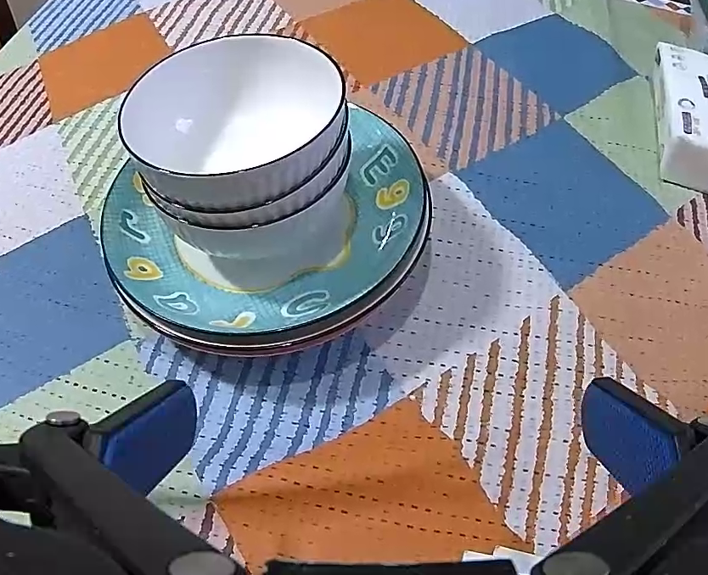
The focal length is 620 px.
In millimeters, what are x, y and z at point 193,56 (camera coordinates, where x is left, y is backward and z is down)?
(93, -341, -131)

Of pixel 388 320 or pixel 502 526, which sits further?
pixel 388 320

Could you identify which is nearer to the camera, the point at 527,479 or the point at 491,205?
the point at 527,479

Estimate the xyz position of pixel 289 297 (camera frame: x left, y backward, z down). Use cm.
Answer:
(3.7, -35.9, 0.6)

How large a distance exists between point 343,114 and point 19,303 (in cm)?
25.4

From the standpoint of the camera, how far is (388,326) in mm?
381

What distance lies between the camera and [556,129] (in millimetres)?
485

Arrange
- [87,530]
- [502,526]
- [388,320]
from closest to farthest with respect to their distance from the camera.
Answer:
1. [87,530]
2. [502,526]
3. [388,320]

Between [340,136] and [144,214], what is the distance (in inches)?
6.05

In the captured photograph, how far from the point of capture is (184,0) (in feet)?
1.98

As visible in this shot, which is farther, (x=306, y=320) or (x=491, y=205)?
(x=491, y=205)

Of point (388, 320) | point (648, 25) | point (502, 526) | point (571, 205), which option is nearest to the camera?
point (502, 526)

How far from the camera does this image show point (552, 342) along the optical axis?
373mm

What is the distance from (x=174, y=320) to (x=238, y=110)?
4.59 inches

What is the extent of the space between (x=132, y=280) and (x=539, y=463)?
0.25 meters

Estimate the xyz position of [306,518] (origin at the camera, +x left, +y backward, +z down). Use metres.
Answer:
(0.025, -0.313, 0.119)

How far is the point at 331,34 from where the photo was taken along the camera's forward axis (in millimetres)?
562

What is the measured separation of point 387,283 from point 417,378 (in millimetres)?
62

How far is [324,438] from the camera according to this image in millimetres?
339

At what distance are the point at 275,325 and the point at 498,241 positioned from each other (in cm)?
16.9

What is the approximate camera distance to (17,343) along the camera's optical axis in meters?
0.37

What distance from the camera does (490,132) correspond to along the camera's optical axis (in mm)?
482

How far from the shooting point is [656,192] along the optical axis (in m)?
0.44
